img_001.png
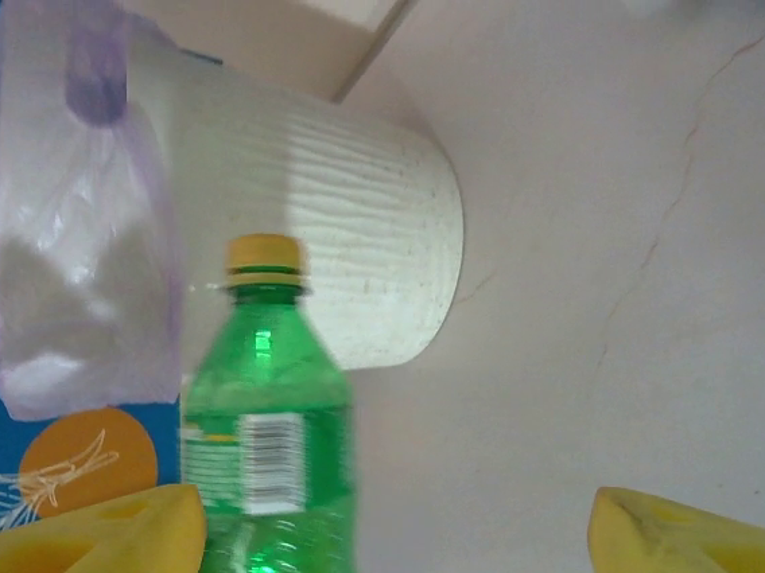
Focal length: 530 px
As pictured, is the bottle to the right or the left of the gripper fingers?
left
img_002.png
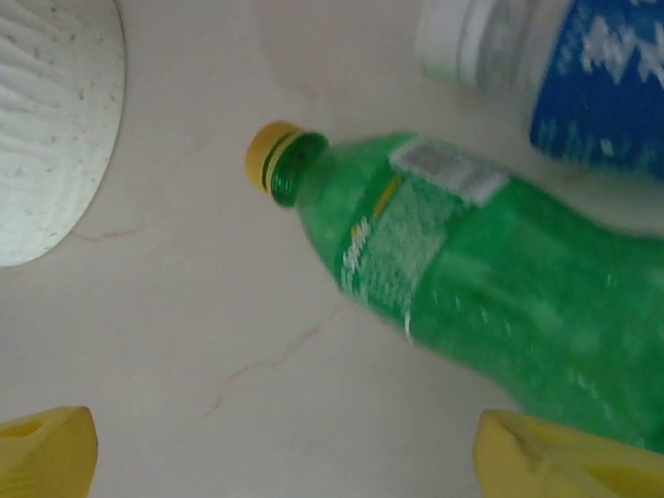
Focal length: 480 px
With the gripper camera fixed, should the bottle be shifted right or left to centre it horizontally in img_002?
left
